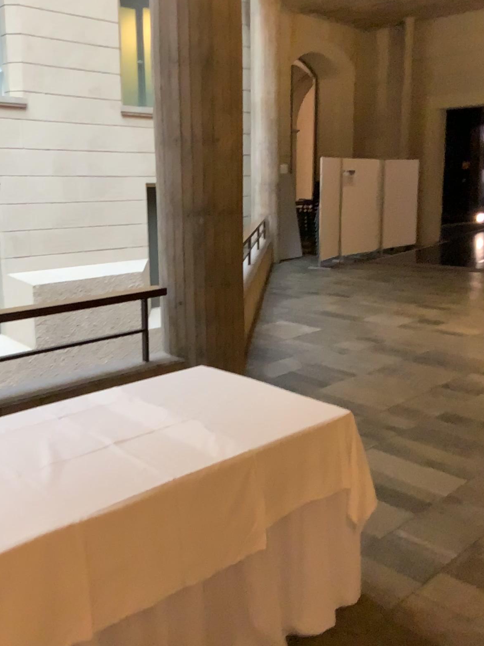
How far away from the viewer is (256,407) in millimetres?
2508

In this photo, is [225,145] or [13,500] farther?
[225,145]

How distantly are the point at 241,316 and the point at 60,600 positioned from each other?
2.87 m

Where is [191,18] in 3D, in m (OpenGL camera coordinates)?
(-0.29, 1.71, -3.62)

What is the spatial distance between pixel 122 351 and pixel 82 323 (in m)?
0.34

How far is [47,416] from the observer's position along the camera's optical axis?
2.41m

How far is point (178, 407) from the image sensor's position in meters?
2.53

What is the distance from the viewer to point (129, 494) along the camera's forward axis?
1.81m

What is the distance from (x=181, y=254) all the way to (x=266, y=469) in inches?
79.8

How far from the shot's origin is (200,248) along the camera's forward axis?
12.7 ft

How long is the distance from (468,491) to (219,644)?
1815mm

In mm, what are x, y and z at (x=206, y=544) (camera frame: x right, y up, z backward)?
(-104, -649, -1976)

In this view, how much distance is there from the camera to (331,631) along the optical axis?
2.42m

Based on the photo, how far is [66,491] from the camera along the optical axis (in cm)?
184

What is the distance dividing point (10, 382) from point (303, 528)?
1.83 metres

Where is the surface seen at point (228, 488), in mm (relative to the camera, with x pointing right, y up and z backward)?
(-41, -499, -2025)

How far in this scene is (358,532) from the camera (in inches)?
114

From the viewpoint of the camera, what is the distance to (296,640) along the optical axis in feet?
7.76

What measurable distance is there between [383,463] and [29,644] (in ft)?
8.31
